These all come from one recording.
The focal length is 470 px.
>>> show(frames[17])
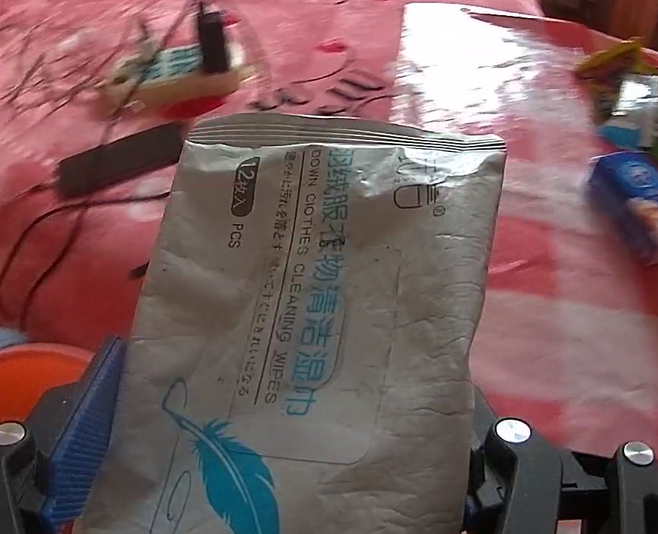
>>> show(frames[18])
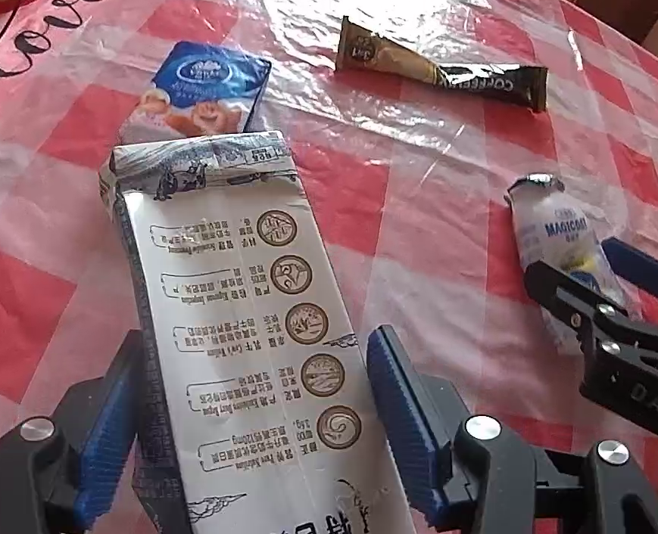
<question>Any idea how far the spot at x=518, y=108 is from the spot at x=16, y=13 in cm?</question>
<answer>Just about 51.8 centimeters.</answer>
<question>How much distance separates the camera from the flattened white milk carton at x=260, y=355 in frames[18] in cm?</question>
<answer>10.9 centimeters.</answer>
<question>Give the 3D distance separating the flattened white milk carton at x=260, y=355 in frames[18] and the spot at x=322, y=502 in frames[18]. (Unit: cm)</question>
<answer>roughly 3.8 centimeters</answer>
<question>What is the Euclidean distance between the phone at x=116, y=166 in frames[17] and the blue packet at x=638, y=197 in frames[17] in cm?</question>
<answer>I get 43.4 centimeters.</answer>
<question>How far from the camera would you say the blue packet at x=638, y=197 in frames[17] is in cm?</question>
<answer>It's about 22.7 centimeters away.</answer>
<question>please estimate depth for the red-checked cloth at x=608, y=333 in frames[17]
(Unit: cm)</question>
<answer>The depth is 20.2 centimeters.</answer>
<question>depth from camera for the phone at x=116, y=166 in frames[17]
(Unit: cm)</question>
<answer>41.0 centimeters or so.</answer>
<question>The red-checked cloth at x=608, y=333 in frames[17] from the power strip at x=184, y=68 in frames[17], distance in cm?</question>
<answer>About 51.0 centimeters, straight-line.</answer>
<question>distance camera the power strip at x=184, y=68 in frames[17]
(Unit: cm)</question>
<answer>Roughly 50.0 centimeters from the viewpoint.</answer>
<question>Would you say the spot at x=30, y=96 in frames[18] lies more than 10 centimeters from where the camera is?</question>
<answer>Yes.</answer>
